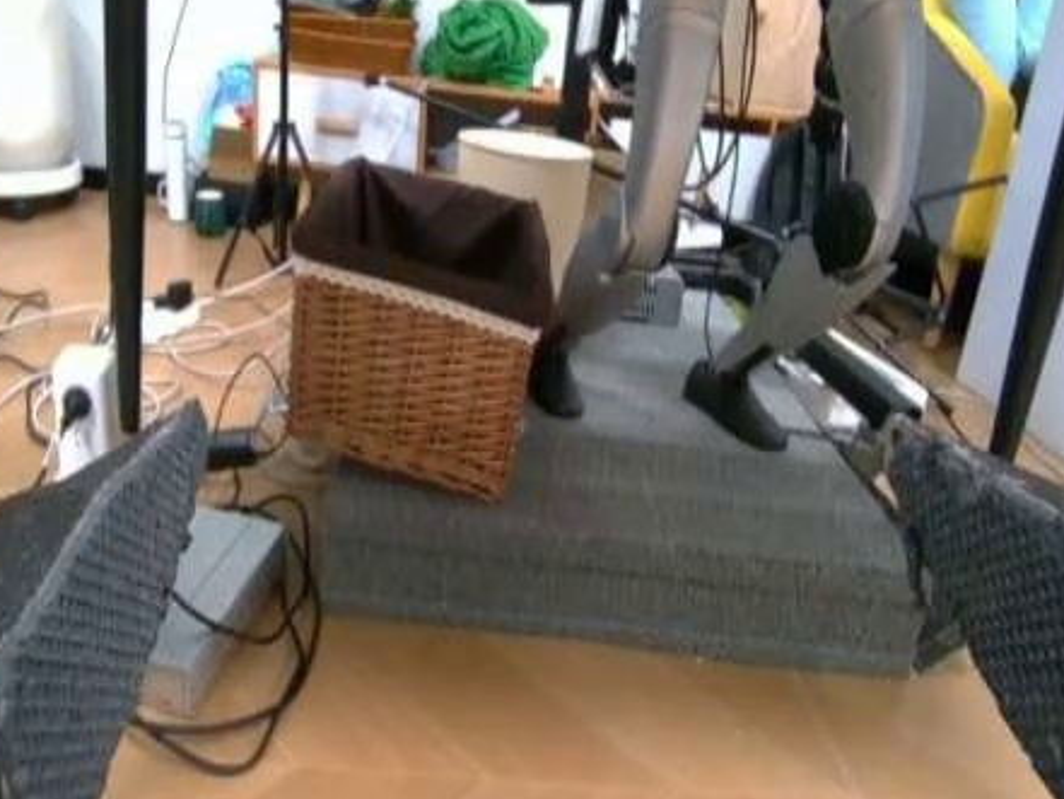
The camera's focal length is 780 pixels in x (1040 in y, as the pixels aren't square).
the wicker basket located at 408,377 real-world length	0.284 metres
